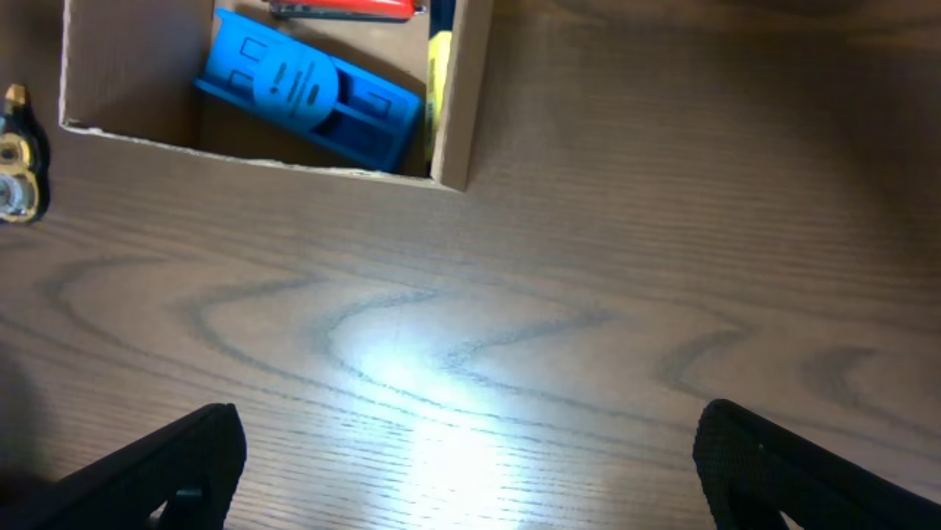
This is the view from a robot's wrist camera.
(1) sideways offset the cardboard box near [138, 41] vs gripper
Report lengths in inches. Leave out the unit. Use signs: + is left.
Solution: 7.2
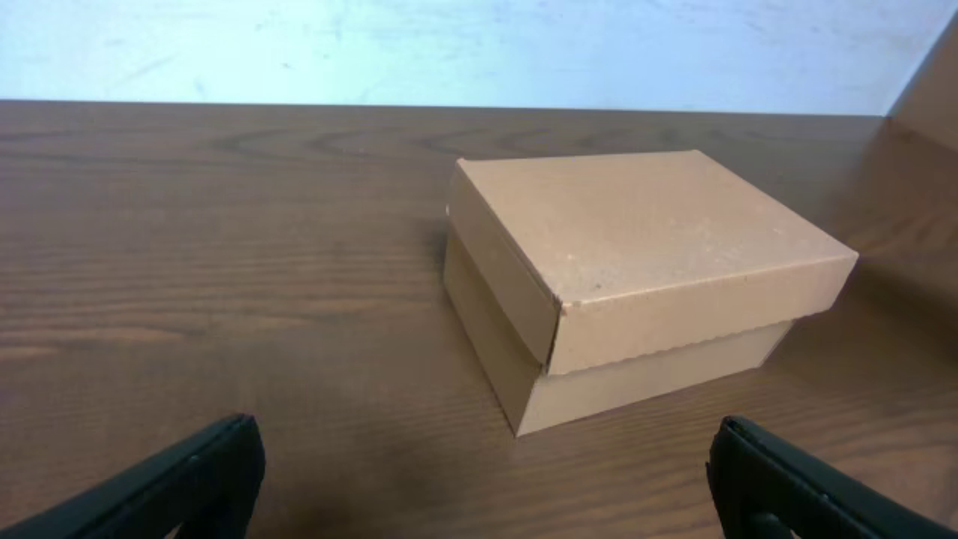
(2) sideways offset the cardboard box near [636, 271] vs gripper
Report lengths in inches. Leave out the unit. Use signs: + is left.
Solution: -2.9
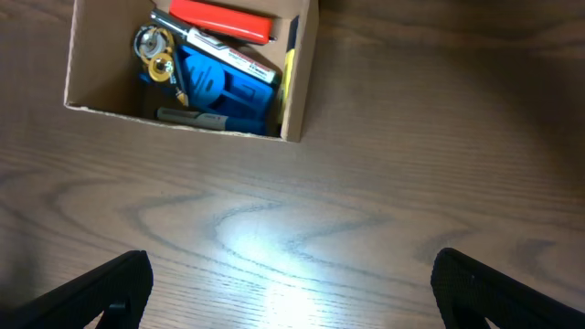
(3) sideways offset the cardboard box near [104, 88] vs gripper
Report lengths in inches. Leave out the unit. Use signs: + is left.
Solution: 7.0
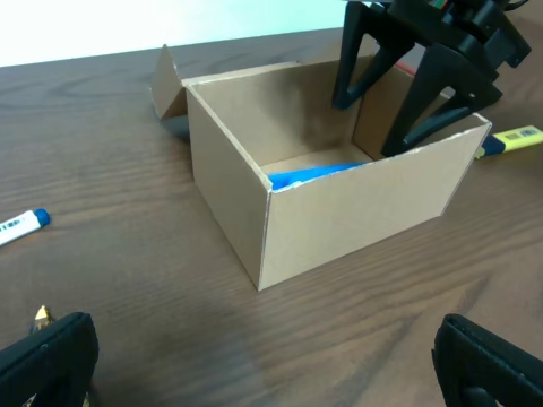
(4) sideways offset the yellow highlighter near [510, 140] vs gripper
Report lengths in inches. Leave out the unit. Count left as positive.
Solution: -11.1
